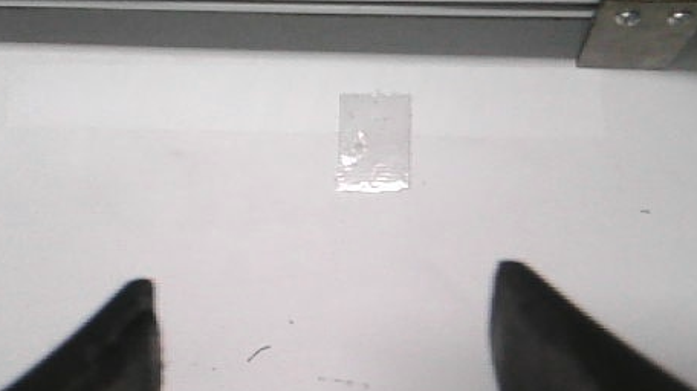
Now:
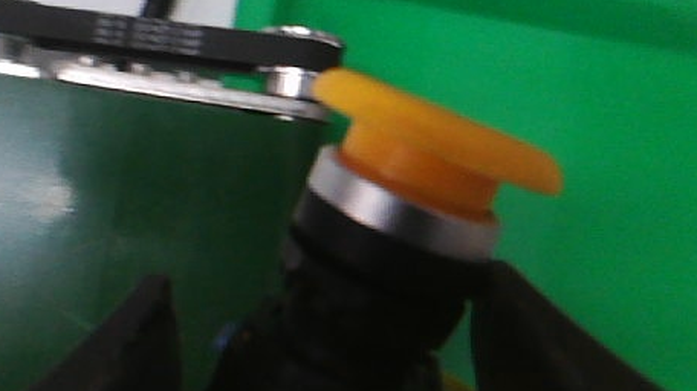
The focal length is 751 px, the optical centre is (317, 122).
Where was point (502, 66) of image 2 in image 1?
out of view
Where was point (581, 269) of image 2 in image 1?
out of view
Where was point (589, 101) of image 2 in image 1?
out of view
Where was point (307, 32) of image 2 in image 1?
out of view
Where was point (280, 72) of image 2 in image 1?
out of view
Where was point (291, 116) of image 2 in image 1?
out of view
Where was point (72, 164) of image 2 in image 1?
out of view
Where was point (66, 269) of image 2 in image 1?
out of view
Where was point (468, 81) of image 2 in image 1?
out of view
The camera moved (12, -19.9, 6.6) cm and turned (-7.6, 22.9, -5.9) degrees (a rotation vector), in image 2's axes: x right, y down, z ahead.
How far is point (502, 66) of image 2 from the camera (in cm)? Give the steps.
In image 1: out of view, so can't triangulate
Depth by eye ≈ 31.0 cm
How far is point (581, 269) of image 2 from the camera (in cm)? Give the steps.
In image 1: out of view, so can't triangulate
Depth by eye ≈ 31.4 cm
